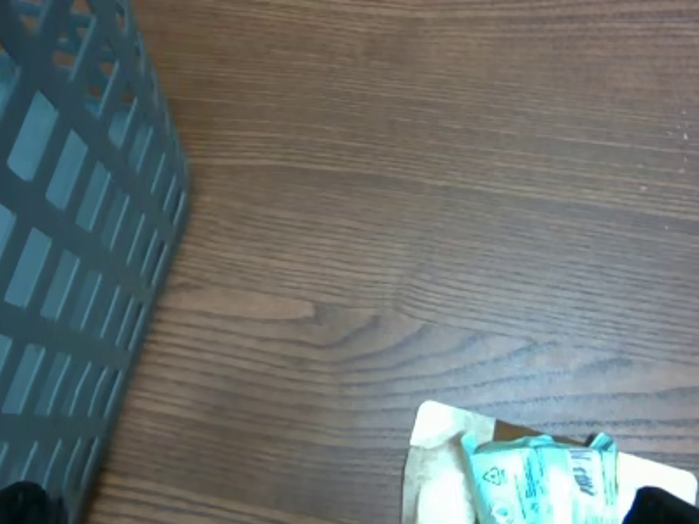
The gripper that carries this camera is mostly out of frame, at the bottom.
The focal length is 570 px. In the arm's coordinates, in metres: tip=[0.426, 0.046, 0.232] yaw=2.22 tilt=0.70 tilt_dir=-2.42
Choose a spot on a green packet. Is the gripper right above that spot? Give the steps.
Green packet: at (545, 482)
Spot straight below the gripper: (351, 476)
Offset right in the image ≈ 0.097 m
Offset up in the image ≈ -0.001 m
Image right, in the arm's axes = (cos(yaw), sin(yaw)) = (cos(2.22), sin(2.22)) = (-0.605, 0.797)
Image up, in the arm's axes = (-sin(yaw), cos(yaw)) = (-0.797, -0.605)
Move = offset right × image right + offset up × image up = 0.097 × (-0.605, 0.797) + (-0.001) × (-0.797, -0.605) = (-0.058, 0.078) m
New position = tip + move = (0.426, 0.046) + (-0.058, 0.078) = (0.368, 0.124) m
Length of the move = √((-0.058)² + 0.078²) = 0.097 m
Lined up (within 0.02 m)? 0.097 ≥ 0.02, so no
